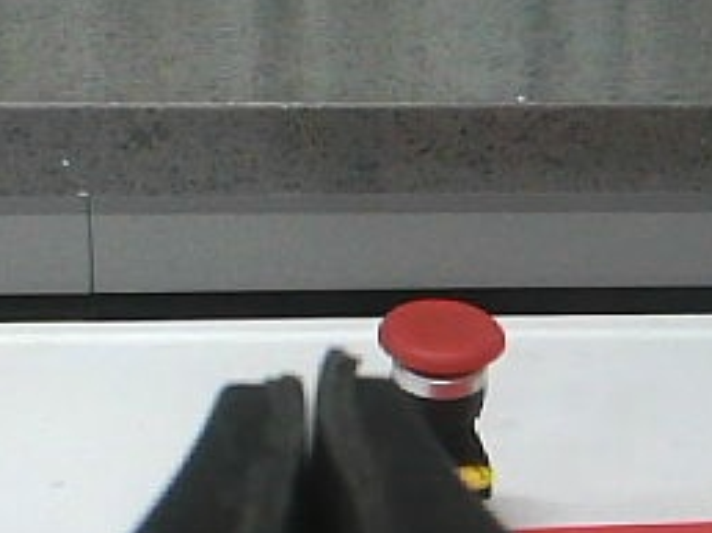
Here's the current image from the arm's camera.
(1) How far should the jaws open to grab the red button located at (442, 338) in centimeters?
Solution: 3.8
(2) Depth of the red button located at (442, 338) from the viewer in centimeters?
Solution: 40.9
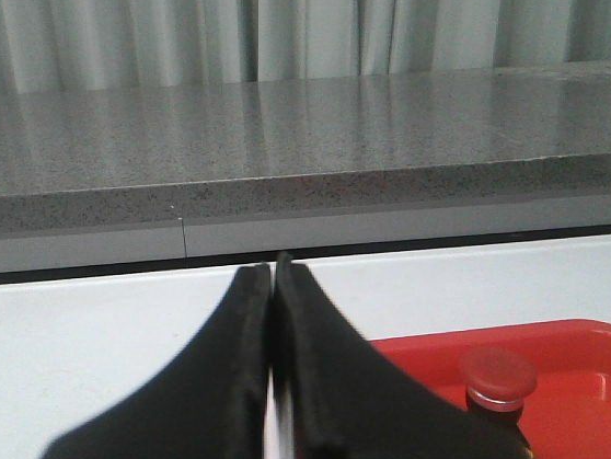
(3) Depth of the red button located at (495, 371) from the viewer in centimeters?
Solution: 28.5
